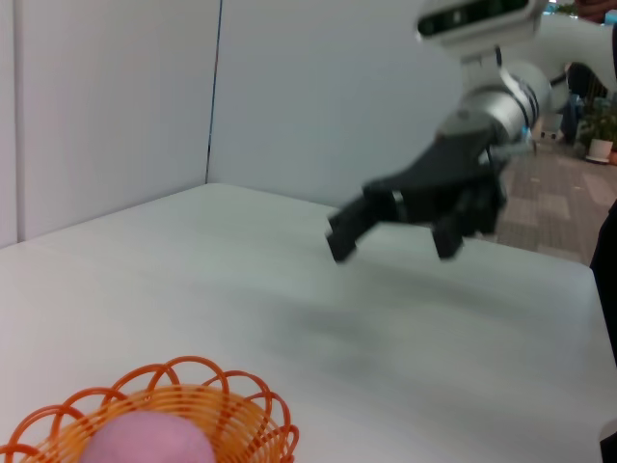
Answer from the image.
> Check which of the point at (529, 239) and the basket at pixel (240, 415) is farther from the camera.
The point at (529, 239)
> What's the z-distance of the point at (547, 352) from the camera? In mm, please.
551 millimetres
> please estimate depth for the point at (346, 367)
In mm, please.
480 millimetres
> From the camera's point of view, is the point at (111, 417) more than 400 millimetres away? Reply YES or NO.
NO
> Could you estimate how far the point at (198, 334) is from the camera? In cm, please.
50 centimetres
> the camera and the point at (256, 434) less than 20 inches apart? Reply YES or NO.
YES
